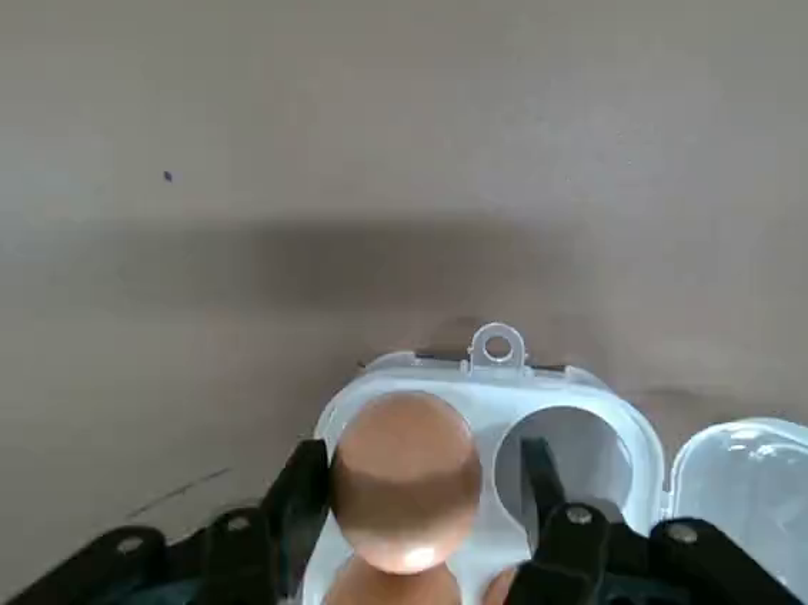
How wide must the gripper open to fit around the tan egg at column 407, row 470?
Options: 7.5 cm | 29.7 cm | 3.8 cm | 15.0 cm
3.8 cm
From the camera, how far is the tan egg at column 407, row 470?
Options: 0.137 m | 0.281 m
0.137 m
